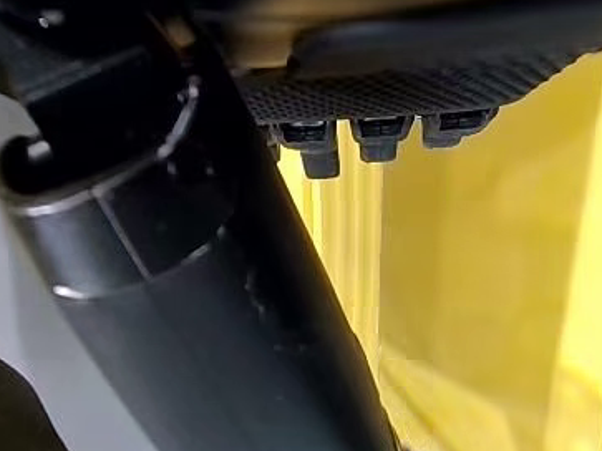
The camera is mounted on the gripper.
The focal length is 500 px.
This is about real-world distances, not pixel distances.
Next, the distance between pixel (277, 254) and pixel (390, 446). Round it.
0.05 m
Next, the distance between pixel (229, 307) and pixel (599, 150). Round it.
0.59 m
Next, the distance between pixel (199, 433) and pixel (312, 347). Round it.
0.02 m
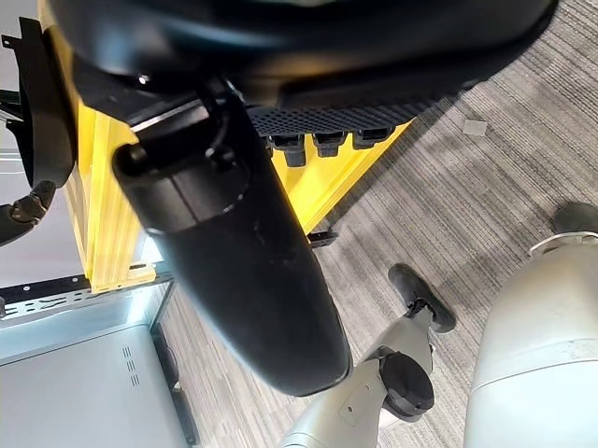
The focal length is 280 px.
Next, the distance between pixel (242, 174) and pixel (534, 433). Round it.
0.20 m
Next, the distance between pixel (386, 326) and pixel (477, 327). Round it.
0.22 m
Next, the distance between pixel (223, 252) and pixel (475, 228). Round it.
0.67 m
